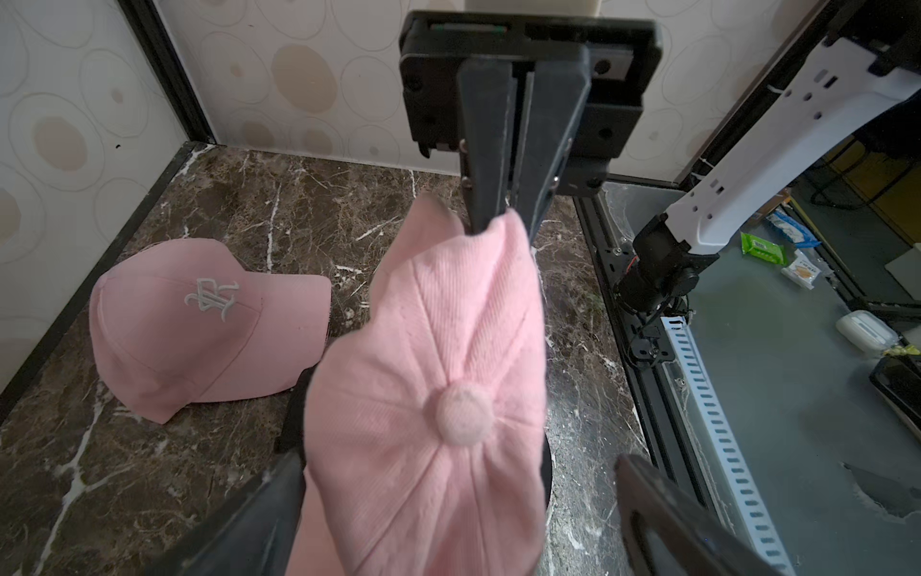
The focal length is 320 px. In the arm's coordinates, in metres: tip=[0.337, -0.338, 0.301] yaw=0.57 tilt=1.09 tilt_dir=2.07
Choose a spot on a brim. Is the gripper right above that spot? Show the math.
Brim: at (286, 344)
Spot straight below the gripper: (457, 468)
Offset right in the picture ≈ -0.164 m
Offset up in the picture ≈ 0.150 m
Picture right, in the arm's axes = (cos(yaw), sin(yaw)) = (cos(0.57), sin(0.57)) = (0.842, 0.540)
Picture up, in the arm's axes = (-sin(yaw), cos(yaw)) = (-0.540, 0.842)
Move = offset right × picture right + offset up × picture up = -0.164 × (0.842, 0.540) + 0.150 × (-0.540, 0.842) = (-0.219, 0.038) m
Goal = tip + move = (0.337, -0.338) + (-0.219, 0.038) = (0.118, -0.300) m
Distance to move = √((-0.219)² + 0.038²) = 0.222 m
Lined up (within 0.02 m)? 0.222 ≥ 0.02, so no
